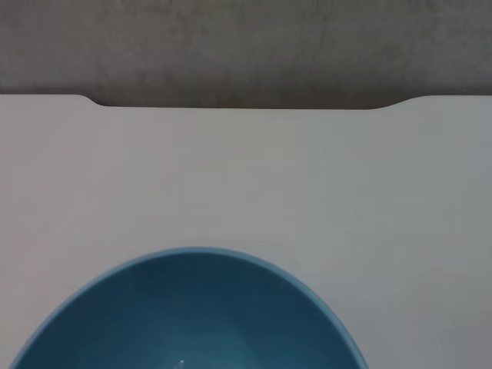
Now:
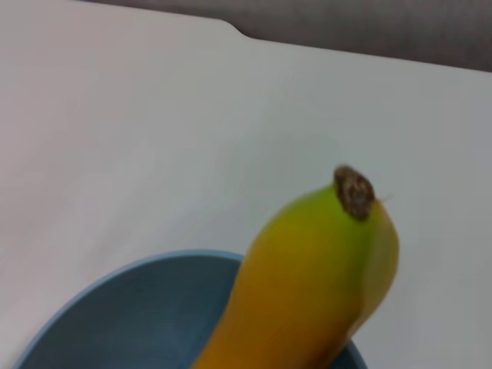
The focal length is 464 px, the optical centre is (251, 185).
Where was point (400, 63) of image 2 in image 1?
[228, 112]
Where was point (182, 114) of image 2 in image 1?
[35, 177]
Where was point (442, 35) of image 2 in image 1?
[258, 87]
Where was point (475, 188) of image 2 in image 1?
[281, 198]
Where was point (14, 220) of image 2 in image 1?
out of view
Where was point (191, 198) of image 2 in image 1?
[36, 246]
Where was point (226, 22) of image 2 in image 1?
[82, 96]
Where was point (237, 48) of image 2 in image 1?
[91, 116]
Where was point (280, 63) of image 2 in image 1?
[128, 124]
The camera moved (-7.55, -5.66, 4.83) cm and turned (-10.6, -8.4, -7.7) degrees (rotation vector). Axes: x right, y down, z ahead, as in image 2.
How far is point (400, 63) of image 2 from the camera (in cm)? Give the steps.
In image 1: (228, 112)
Lens distortion: small
Without the rotation = (228, 112) rotated by (10.6, 8.4, 7.7) degrees = (313, 22)
Shift in x = 313 - 400 = -87 px
Pixels from centre = 313 - 251 = 62 px
Depth = (focal length * move right - pixels from centre * move ahead) / shift = (464 * (-7.55) - 62 * 4.83) / (-87) = (-3503.2 - 299.46) / (-87) = -3802.66 / (-87) = 43.7 cm
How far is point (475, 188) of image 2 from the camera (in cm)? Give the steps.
In image 1: (281, 198)
Lens distortion: small
Without the rotation = (281, 198) rotated by (10.6, 8.4, 7.7) degrees = (355, 120)
Shift in x = 355 - 475 = -120 px
Pixels from centre = 355 - 251 = 104 px
Depth = (focal length * move right - pixels from centre * move ahead) / shift = (464 * (-7.55) - 104 * 4.83) / (-120) = (-3503.2 - 502.32) / (-120) = -4005.52 / (-120) = 33.4 cm
